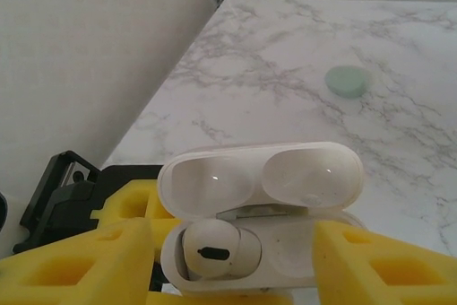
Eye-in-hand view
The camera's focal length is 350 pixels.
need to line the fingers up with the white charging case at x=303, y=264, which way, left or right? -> right
